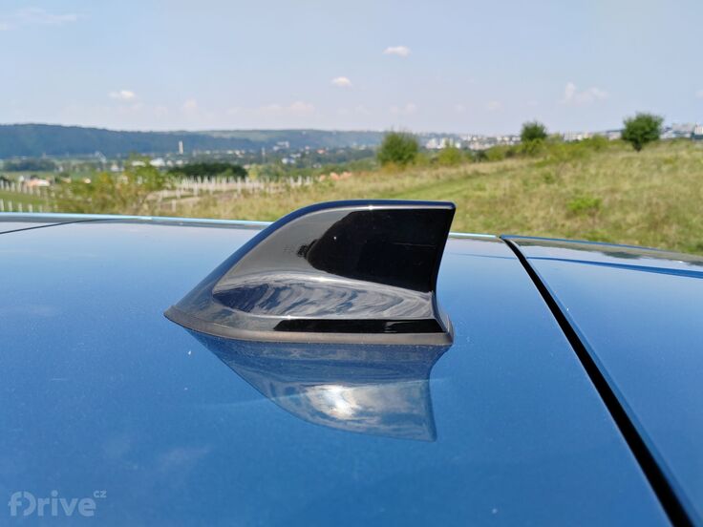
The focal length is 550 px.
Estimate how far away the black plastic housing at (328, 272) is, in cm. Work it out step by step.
Edges: (163, 314), (448, 319)
Physical span ≈ 15.9 cm
Span in pixels = √((448 - 163)² + (319 - 314)²) = 285 px
Depth = focal length · physical span / span in pixels = 550 · 15.9 / 285 = 30.7 cm
